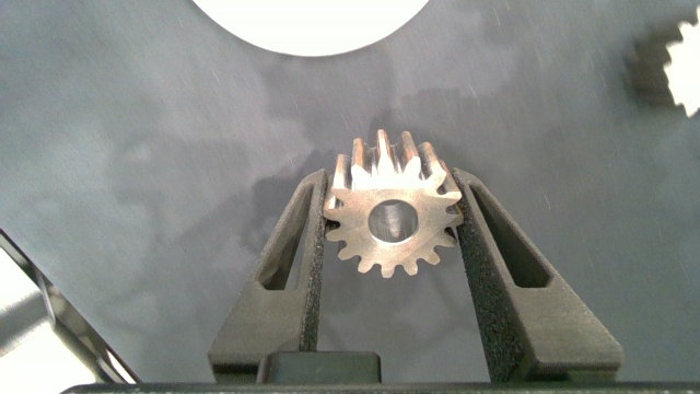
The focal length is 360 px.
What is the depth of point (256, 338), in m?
0.07
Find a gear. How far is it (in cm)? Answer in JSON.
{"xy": [395, 195], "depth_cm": 10.0}
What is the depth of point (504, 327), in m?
0.07
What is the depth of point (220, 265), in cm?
20.1
